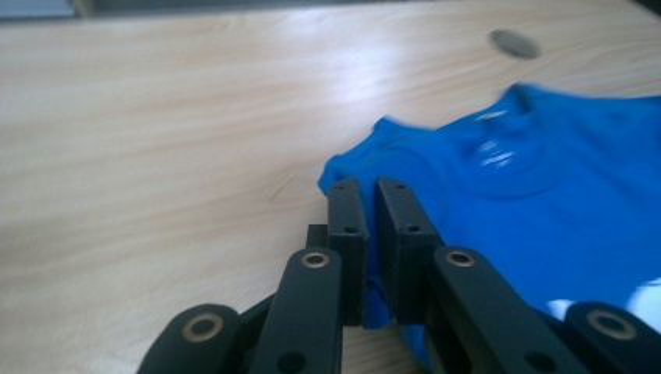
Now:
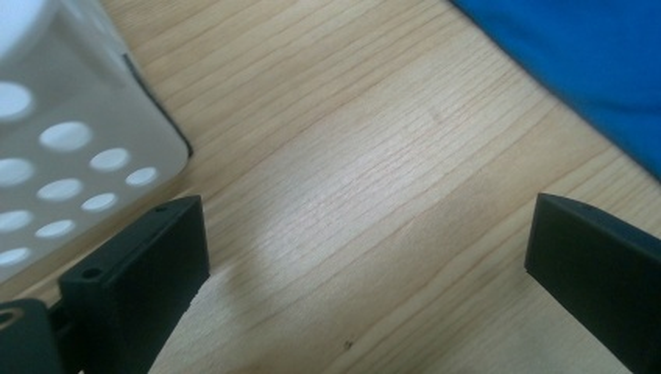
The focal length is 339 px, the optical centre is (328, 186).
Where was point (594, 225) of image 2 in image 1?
on the gripper
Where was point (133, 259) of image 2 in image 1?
on the gripper
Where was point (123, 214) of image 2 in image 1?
out of view
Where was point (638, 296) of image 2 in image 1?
on the gripper
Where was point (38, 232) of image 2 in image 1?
out of view
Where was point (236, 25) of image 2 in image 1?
out of view
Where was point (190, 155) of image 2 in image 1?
out of view
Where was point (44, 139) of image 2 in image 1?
out of view
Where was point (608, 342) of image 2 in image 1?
on the gripper
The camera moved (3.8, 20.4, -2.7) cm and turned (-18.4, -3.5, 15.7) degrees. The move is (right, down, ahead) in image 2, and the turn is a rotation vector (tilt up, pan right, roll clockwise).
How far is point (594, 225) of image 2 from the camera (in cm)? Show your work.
In image 1: it moves with the camera, so can't triangulate
Estimated depth ≈ 7.0 cm
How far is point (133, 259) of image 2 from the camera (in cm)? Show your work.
In image 1: it moves with the camera, so can't triangulate
Estimated depth ≈ 6.1 cm
